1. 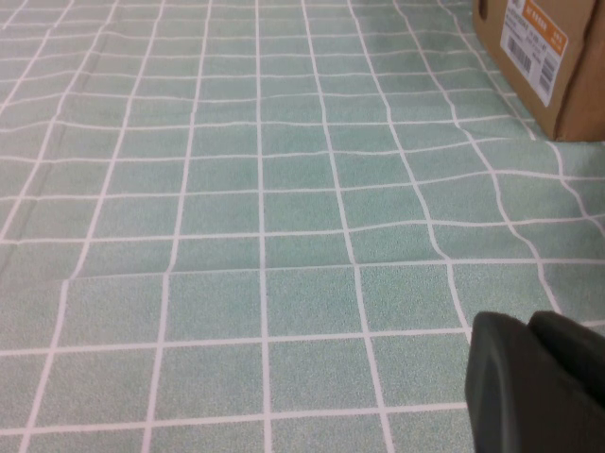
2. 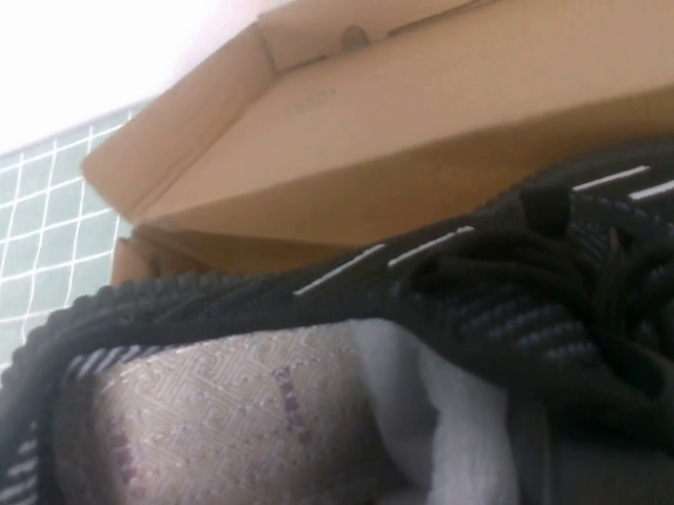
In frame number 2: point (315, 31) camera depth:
45.2cm
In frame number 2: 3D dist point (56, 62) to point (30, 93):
6.1cm
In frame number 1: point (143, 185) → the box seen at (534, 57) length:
29.1cm
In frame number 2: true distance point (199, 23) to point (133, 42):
6.0cm
